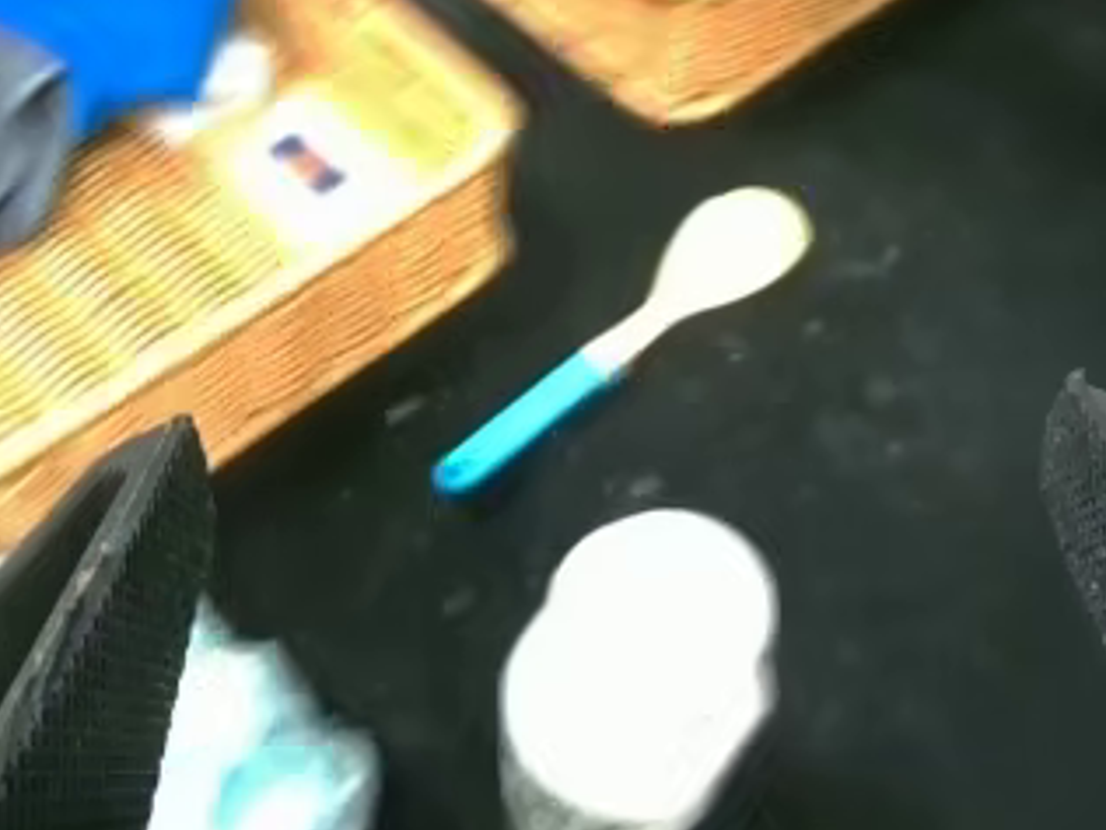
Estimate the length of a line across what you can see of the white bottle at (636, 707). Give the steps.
Real size ≈ 5.4 cm
Edge pixels: (516, 638), (735, 763)
Apparent size = √((735 - 516)² + (763 - 638)²) = 252 px
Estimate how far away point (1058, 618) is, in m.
0.38
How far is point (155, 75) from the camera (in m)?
0.41
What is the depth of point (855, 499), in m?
0.40
